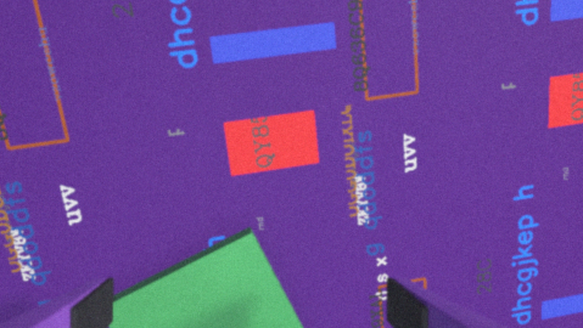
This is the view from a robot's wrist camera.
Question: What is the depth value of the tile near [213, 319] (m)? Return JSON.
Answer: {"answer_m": 0.205}

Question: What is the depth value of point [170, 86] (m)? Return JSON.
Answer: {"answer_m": 0.186}

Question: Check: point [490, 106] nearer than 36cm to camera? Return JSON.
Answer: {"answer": true}

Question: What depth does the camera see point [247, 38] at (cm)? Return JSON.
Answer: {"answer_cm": 18.8}

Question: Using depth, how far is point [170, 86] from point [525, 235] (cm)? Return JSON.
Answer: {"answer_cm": 21.2}

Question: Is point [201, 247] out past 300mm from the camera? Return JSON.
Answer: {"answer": false}

